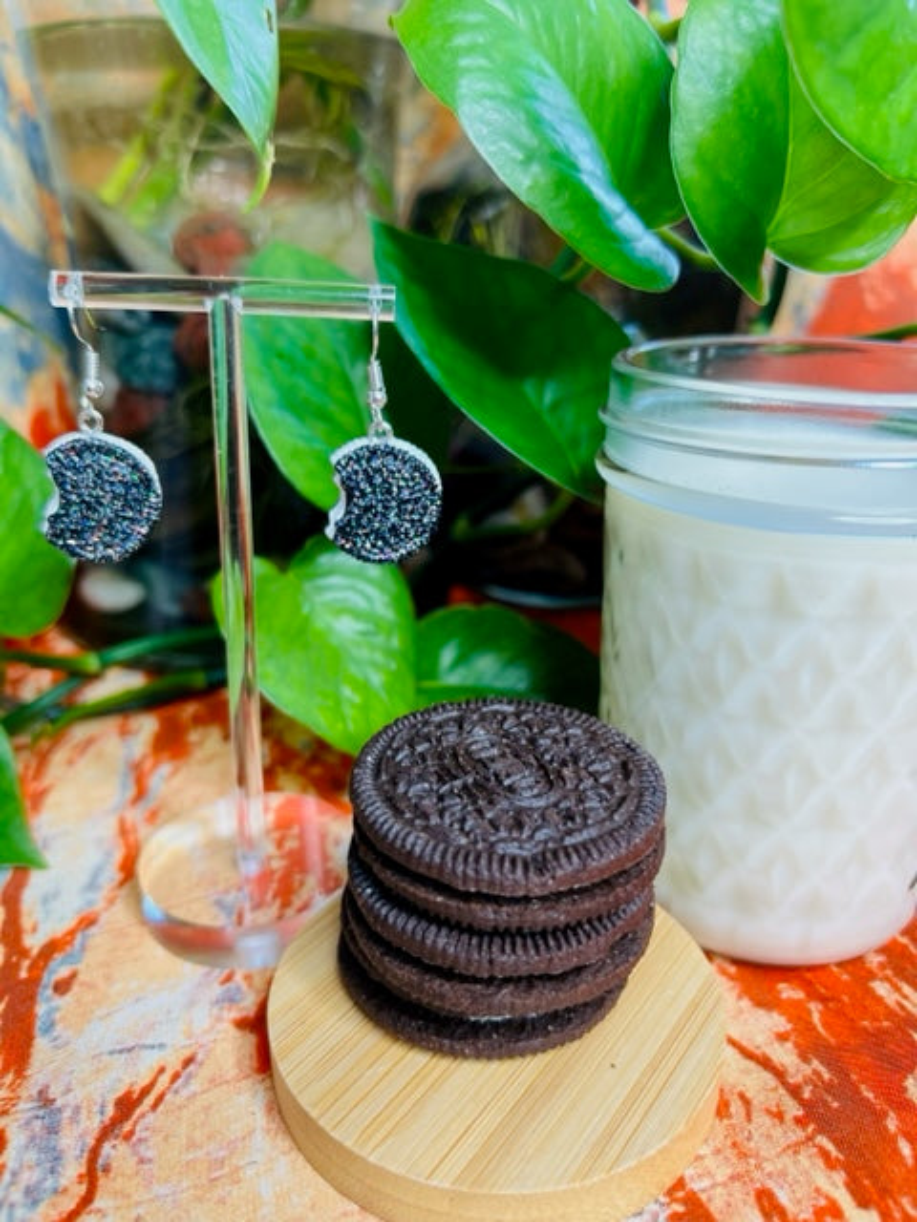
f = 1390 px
Compare the depth of the clear acrylic earring stand at x=251, y=827 and the chocolate sandwich cookie at x=490, y=990; which is closer to the camera? -> the chocolate sandwich cookie
Can you tell me whether the silver ear wire at x=377, y=382 or the clear acrylic earring stand at x=251, y=827 is the bigger object? -> the clear acrylic earring stand
To grasp the glitter cookie earring at x=383, y=485, what opening width is needed? -> 15 millimetres
